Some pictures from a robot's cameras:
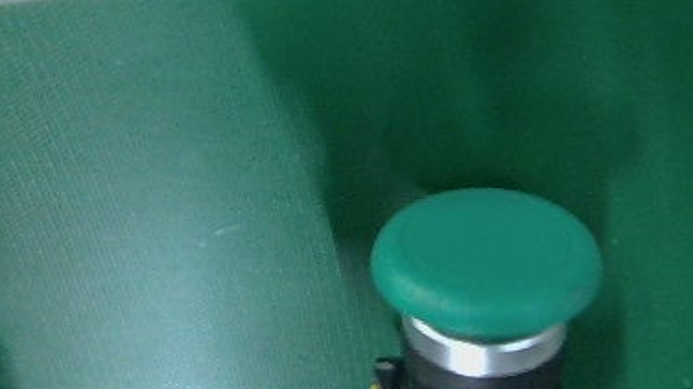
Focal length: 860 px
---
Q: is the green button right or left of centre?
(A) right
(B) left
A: A
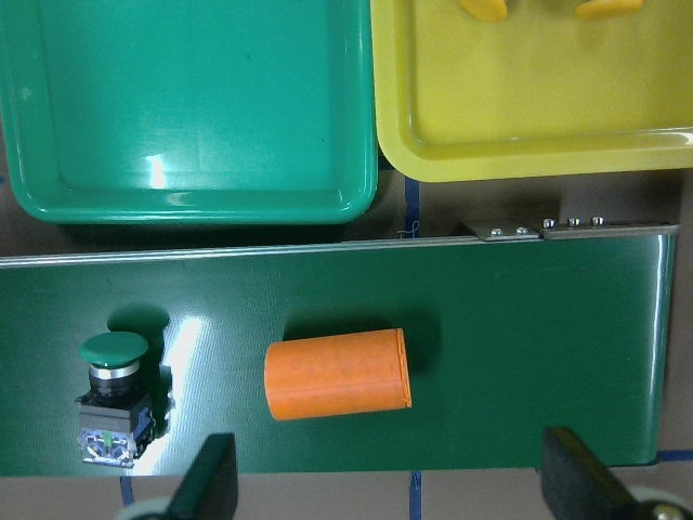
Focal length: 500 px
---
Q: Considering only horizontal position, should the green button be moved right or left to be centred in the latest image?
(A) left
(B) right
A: B
